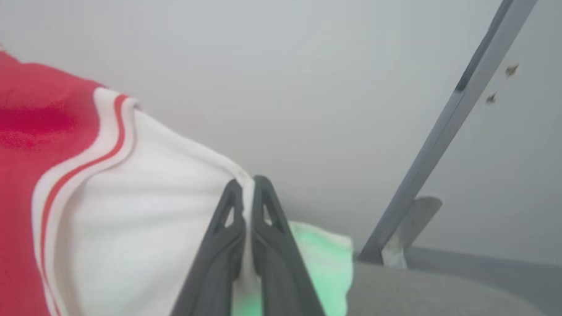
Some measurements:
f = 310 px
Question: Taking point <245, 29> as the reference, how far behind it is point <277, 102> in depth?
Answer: 6.0 cm.

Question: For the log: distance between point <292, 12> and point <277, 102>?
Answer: 9.5 cm.

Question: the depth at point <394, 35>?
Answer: 26.8 cm.

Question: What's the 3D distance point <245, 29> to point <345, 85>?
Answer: 11.2 cm.

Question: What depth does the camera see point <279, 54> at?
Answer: 27.9 cm.

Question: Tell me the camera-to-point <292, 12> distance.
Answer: 25.1 cm.

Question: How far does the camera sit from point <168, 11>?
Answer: 24.5 cm.

